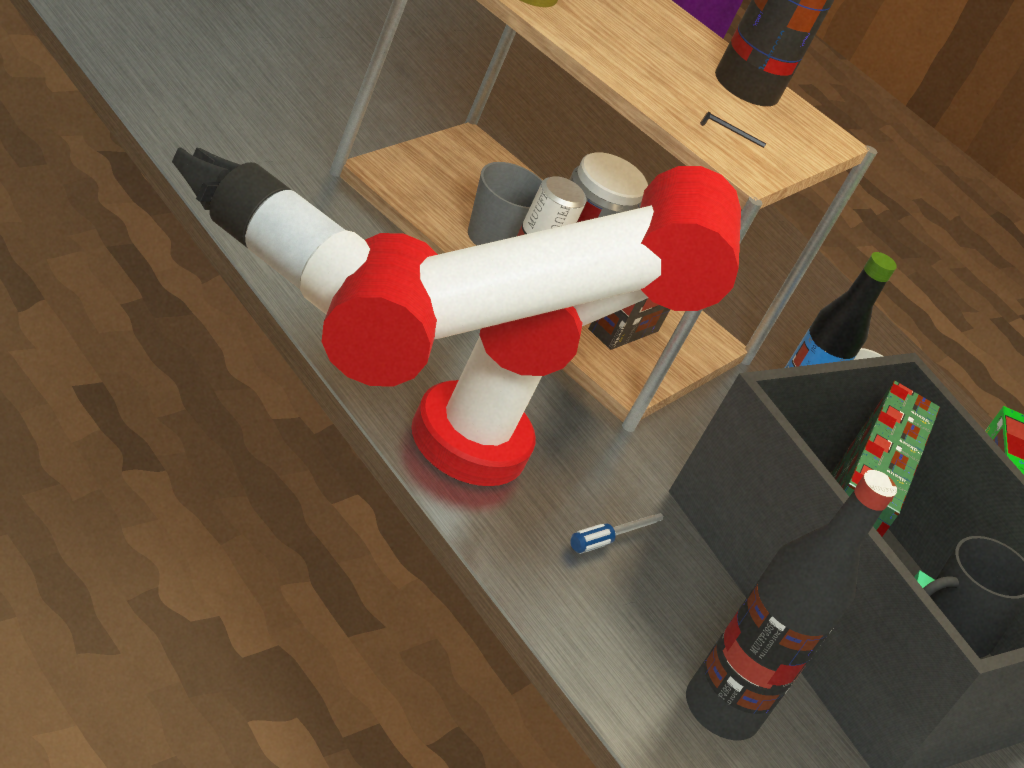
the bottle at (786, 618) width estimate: 8 centimetres
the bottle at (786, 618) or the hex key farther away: The hex key
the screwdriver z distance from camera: 170 centimetres
